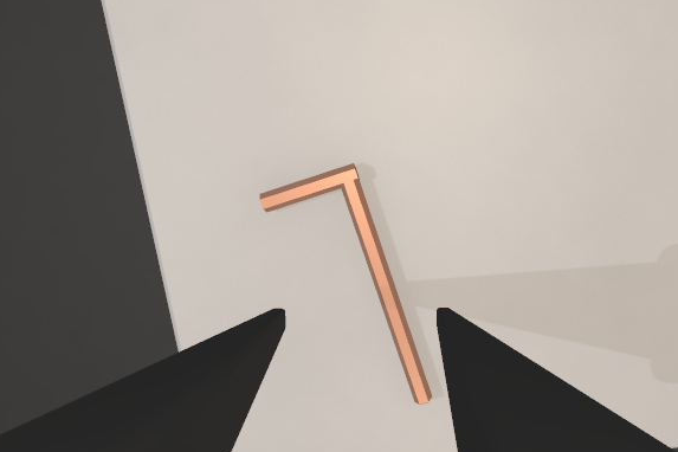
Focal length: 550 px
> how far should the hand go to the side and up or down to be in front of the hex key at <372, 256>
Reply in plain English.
Adjust 0.2 centimeters to the right and 1.1 centimeters up.
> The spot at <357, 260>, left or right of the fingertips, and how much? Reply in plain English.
Something like 0.3 centimeters to the left.
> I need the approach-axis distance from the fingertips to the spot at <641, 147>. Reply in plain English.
Approx. 3.2 centimeters.
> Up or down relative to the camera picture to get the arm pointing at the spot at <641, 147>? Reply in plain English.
Go up.
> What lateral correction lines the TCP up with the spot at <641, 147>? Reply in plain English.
It comes to 8.7 centimeters to the right.
